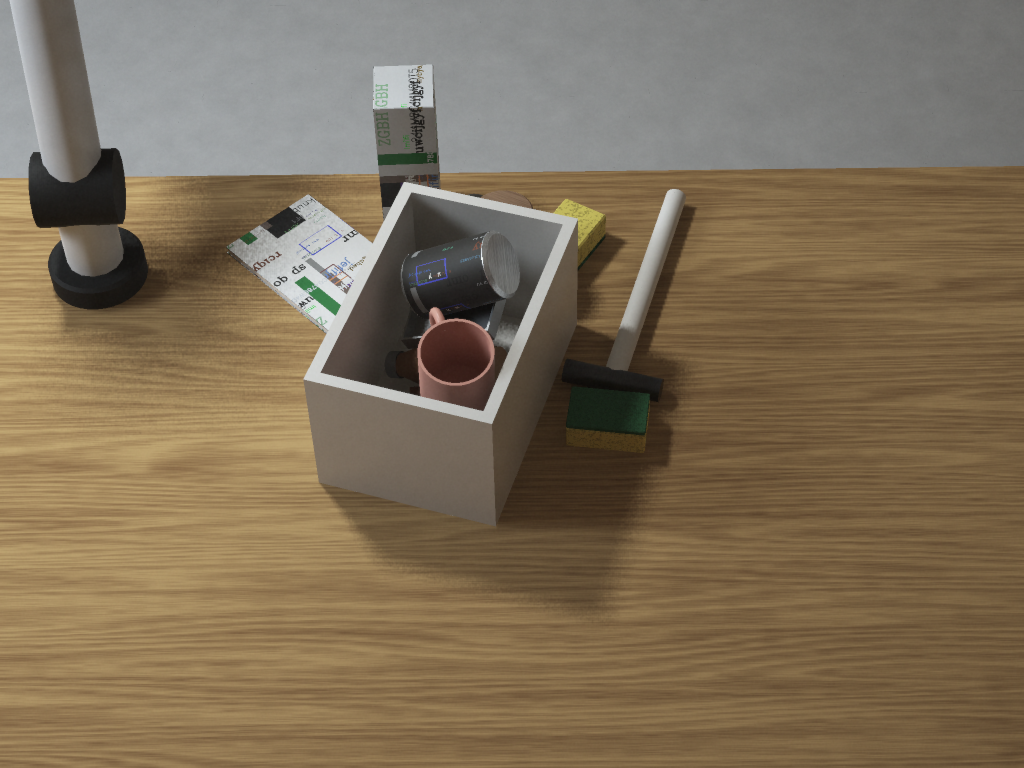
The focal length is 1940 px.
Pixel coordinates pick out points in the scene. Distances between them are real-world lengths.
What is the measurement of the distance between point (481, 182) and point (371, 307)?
36.2 centimetres

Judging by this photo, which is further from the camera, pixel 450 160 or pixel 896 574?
pixel 450 160

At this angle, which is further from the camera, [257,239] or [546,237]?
[257,239]

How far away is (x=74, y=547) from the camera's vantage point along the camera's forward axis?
6.669 feet

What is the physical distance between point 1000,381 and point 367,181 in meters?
0.795

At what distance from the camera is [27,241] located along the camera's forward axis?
2328 mm

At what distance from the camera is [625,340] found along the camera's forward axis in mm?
2175

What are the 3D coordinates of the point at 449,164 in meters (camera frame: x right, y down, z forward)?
(-0.107, -0.374, 3.309)

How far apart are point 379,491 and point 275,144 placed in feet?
4.651

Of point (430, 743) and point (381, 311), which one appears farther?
point (381, 311)

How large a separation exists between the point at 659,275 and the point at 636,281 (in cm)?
3.1

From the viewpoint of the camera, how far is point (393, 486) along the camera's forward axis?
2045 millimetres

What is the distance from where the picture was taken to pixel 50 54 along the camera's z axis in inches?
80.31

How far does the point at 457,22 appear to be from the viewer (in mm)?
3555

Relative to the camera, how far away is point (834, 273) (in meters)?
2.272

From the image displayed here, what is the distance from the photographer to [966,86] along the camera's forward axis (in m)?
3.417

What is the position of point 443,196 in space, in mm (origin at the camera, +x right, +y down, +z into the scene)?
(-75, -205, 2123)
